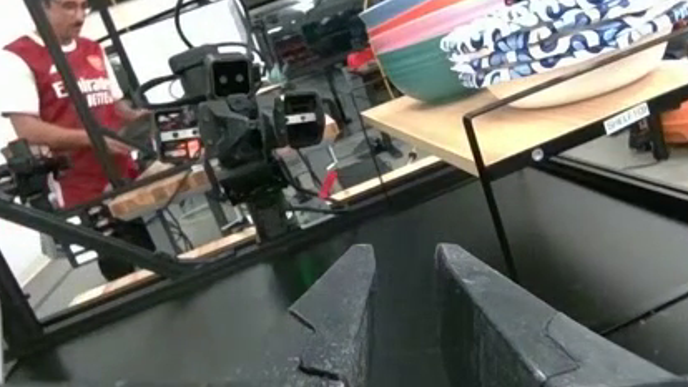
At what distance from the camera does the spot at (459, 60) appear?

It's about 15.8 in away.

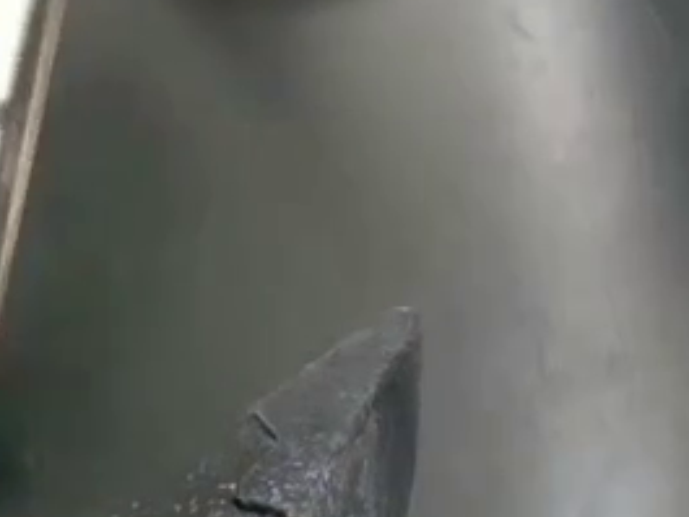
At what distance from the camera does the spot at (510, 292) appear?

It's about 12.8 in away.

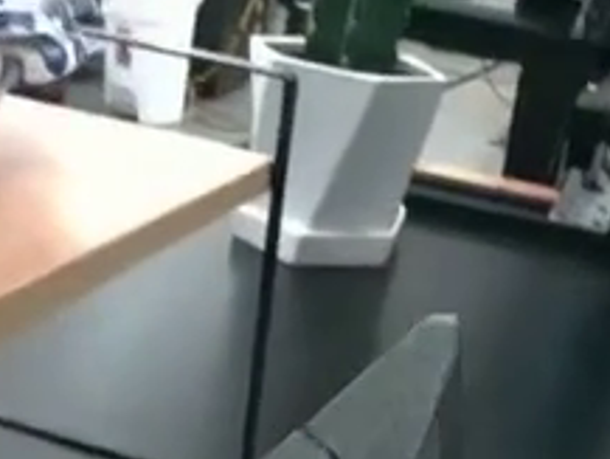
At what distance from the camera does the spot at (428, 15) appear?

It's about 46.0 in away.

